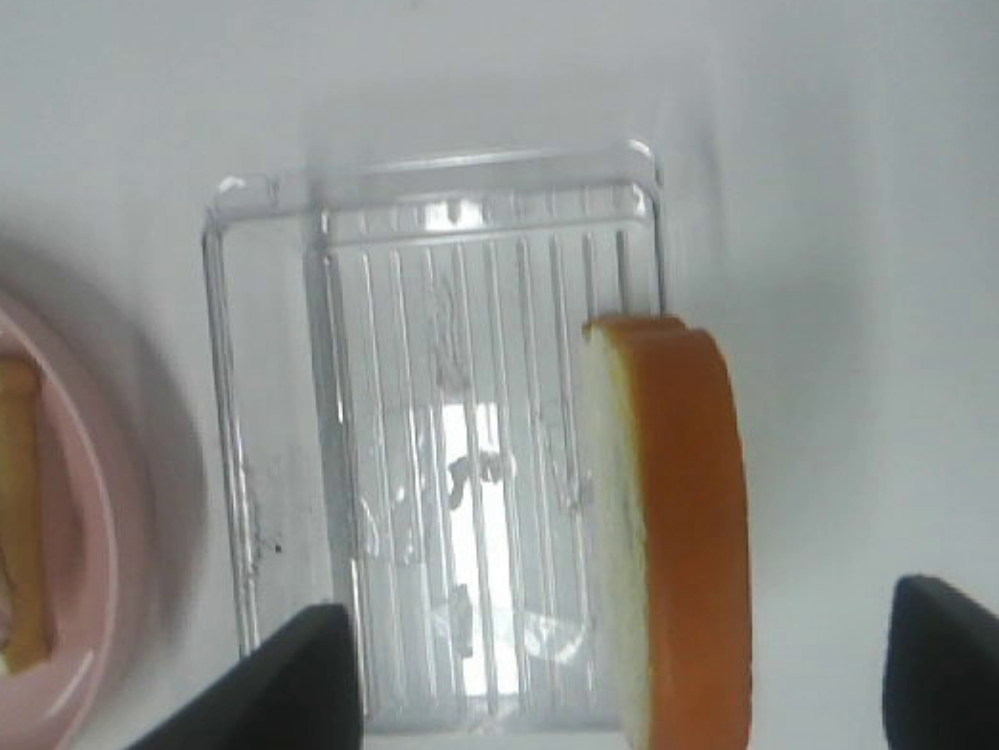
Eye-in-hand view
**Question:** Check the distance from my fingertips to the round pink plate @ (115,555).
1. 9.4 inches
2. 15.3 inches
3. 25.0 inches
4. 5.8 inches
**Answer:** 1. 9.4 inches

